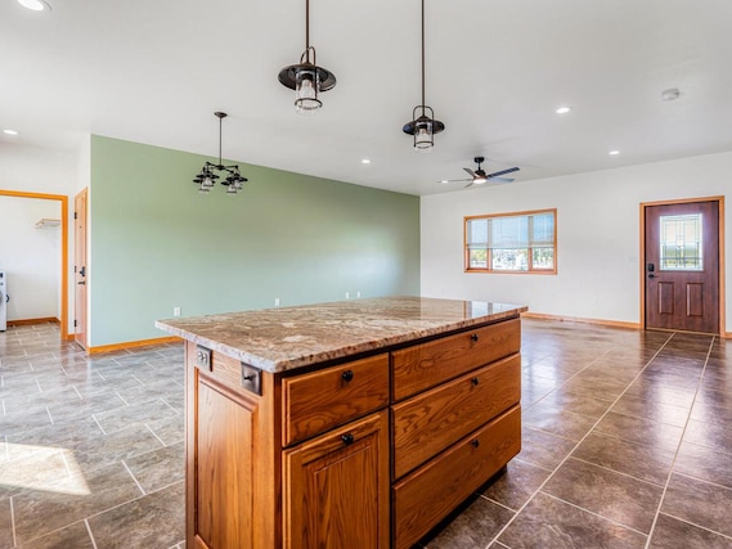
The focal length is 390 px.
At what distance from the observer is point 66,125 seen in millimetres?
4362

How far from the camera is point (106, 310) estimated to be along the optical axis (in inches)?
190

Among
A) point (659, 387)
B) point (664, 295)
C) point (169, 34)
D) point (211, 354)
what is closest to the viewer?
point (211, 354)

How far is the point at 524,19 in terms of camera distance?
2.43 m

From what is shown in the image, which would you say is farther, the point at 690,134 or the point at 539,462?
the point at 690,134

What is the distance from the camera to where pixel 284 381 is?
104cm

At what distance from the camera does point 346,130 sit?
14.8 ft

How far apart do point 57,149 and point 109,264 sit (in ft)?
6.19

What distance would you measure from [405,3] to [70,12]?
6.70 feet

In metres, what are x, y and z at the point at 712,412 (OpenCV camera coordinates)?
(2.51, 1.00, 2.77)

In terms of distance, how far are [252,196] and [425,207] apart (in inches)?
170

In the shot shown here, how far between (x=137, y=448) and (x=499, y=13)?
11.3 ft

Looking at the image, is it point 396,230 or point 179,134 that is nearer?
point 179,134

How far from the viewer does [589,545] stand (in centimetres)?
154

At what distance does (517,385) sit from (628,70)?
8.90ft

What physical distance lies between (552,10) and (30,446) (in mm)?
4139

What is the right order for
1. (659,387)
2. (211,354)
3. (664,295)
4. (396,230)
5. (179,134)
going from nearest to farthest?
(211,354)
(659,387)
(179,134)
(664,295)
(396,230)

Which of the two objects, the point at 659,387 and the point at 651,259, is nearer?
the point at 659,387

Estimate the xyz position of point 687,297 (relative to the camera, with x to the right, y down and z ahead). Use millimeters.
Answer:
(4782, 344, 5683)

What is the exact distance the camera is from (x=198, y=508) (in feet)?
4.70

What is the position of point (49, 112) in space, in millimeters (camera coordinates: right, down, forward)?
(-3156, -1620, 4010)

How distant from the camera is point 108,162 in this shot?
15.7ft

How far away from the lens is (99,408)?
3.08 meters
